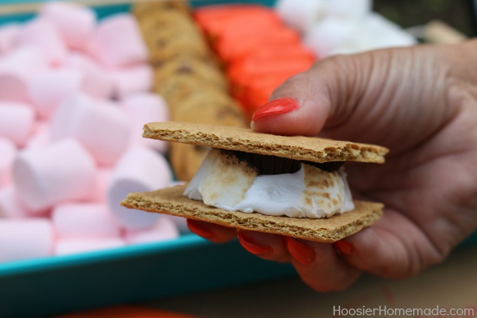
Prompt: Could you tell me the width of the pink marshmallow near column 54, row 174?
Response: Around 2.3 cm

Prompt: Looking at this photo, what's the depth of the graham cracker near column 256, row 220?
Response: Around 23.3 cm

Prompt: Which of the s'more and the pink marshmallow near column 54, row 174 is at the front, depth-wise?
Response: The s'more

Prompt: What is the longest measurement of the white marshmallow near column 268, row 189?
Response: Around 4.6 cm

